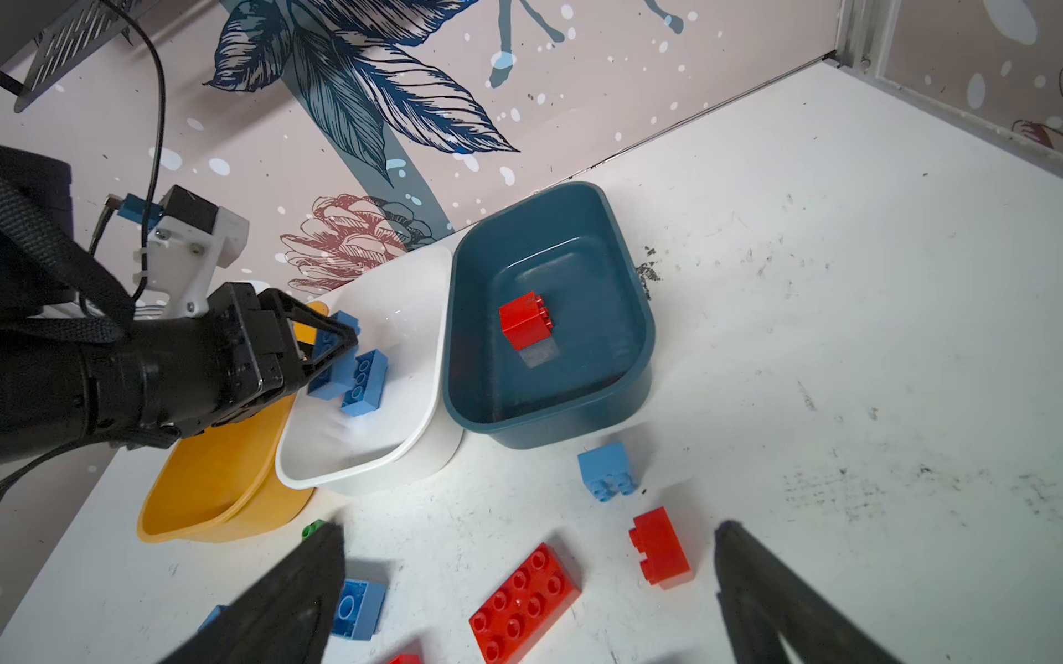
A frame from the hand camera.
1. How much is the width of the short red brick at pixel (662, 555)? No need to be exact. Answer in a sentence.
A grasp on the short red brick at pixel (662, 555) requires a jaw opening of about 22 millimetres.
2. Kindly provide the distance between the longer eight-stud red brick at pixel (524, 598) and the short red brick at pixel (662, 555). No need to be exact. Answer in a sentence.
Measured point to point, the longer eight-stud red brick at pixel (524, 598) and the short red brick at pixel (662, 555) are 89 millimetres apart.
3. what depth is the short red brick at pixel (662, 555) at
No need to be exact. Answer in a sentence.
The estimated depth of the short red brick at pixel (662, 555) from the camera is 202 millimetres.
